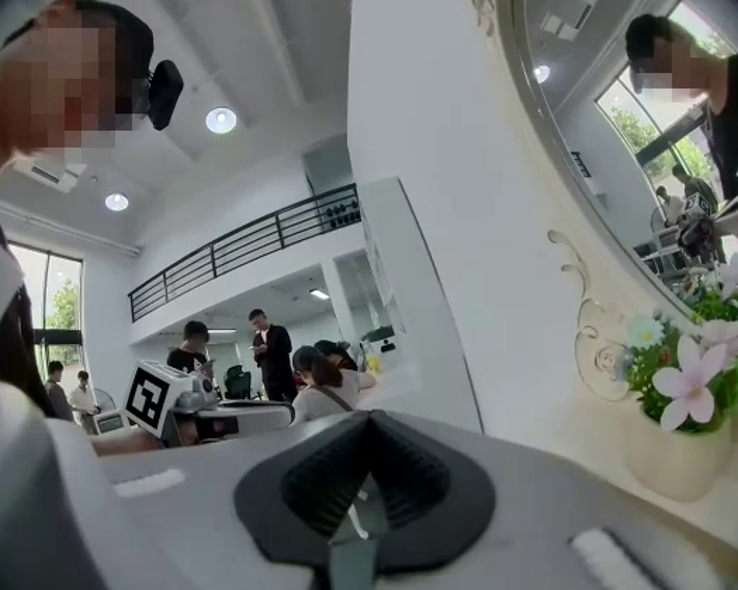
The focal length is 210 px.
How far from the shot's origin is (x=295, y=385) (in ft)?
8.171

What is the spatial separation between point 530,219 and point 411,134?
68.8 centimetres

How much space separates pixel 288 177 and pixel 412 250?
14.161 feet

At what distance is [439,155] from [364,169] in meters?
1.903

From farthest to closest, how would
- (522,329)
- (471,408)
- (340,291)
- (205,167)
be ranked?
(205,167), (340,291), (471,408), (522,329)

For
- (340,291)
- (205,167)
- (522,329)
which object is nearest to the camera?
(522,329)

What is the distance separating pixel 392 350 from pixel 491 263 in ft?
6.623

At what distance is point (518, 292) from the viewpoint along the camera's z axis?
0.455m

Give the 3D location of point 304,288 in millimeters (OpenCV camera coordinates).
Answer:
(-1493, -152, 4764)

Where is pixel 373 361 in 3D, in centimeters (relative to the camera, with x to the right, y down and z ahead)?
(3.3, 51.7, 158.3)

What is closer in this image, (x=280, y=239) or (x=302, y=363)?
(x=302, y=363)

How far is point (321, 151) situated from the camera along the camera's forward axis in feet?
14.175

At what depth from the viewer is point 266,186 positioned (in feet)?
13.520

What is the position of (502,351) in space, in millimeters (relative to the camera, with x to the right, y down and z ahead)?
(439, 184, 610)

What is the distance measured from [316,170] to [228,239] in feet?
8.911

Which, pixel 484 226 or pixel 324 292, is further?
pixel 324 292

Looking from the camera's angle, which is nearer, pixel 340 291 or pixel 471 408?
pixel 471 408

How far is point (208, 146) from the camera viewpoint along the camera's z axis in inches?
149.34

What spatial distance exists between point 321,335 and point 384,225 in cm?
537.1

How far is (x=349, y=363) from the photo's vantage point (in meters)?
1.866

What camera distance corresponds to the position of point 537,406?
44.6cm

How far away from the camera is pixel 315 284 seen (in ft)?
15.481

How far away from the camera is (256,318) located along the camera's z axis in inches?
96.08
